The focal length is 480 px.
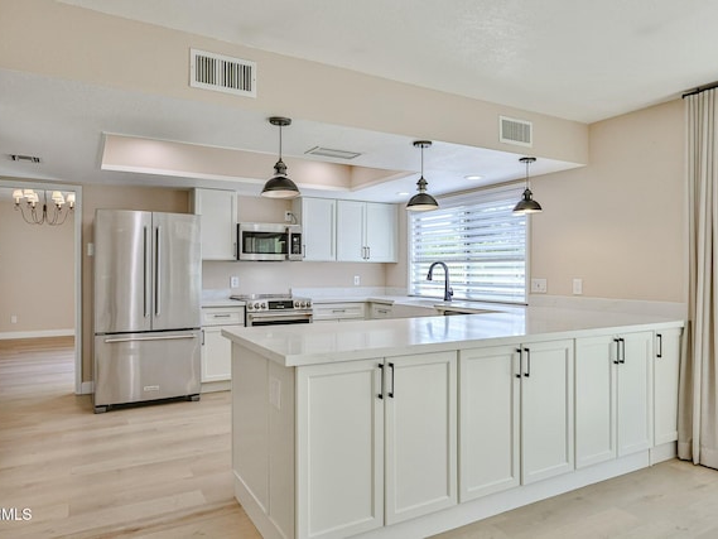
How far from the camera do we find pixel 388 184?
16.7ft

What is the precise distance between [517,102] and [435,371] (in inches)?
89.2

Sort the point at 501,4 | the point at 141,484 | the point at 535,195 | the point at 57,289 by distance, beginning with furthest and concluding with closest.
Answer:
the point at 57,289, the point at 535,195, the point at 141,484, the point at 501,4

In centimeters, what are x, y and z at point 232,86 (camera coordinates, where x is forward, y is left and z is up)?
(260, 69, 100)

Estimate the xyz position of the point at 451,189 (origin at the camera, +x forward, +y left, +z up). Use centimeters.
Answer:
(539, -103, 89)

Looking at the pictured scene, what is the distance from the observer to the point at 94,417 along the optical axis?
4129 millimetres

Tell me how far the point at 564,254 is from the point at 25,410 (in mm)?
5027

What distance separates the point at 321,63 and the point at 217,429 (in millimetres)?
2837

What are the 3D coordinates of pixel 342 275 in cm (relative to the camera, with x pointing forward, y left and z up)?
(636, 22, -8)

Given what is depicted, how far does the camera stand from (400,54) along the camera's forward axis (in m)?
2.74

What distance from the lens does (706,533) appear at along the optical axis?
2.38 m

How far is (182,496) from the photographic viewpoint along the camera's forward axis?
267 cm

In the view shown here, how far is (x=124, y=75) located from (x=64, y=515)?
228cm

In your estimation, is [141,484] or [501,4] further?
[141,484]

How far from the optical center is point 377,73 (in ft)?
9.87

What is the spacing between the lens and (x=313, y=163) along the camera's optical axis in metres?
5.49

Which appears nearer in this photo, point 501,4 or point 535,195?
point 501,4

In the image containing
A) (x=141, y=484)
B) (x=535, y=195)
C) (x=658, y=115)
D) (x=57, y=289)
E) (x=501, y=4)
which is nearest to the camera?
(x=501, y=4)

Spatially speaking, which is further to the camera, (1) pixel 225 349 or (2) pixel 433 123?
(1) pixel 225 349

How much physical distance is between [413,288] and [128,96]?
4.37 meters

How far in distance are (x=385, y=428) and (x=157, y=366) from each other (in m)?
3.09

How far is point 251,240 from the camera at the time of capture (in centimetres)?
524

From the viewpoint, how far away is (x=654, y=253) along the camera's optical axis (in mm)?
3602
